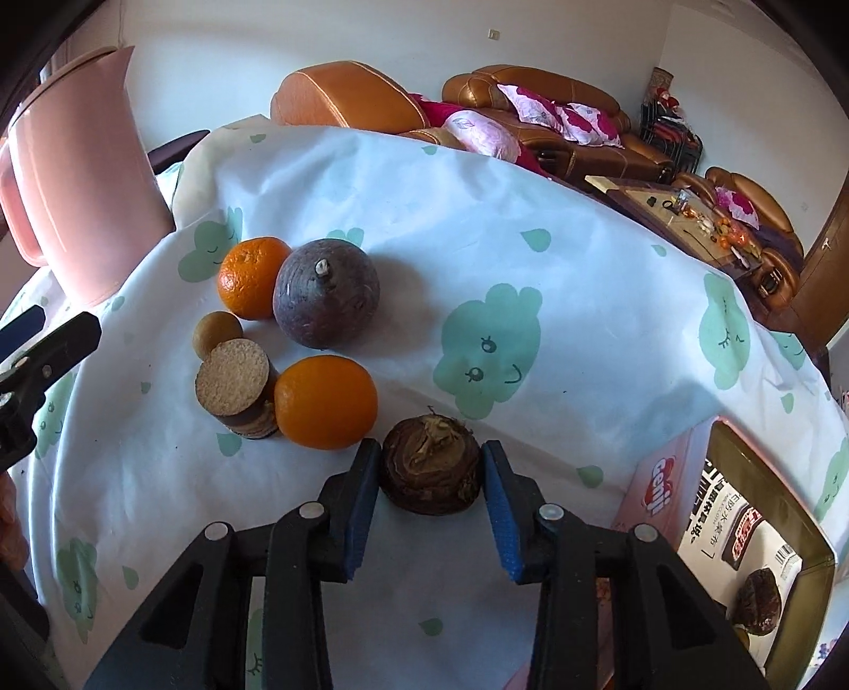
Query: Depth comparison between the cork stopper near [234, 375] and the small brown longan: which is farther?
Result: the small brown longan
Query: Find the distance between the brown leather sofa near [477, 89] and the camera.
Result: roughly 62.6 inches
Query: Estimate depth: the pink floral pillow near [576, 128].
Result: roughly 66.1 inches
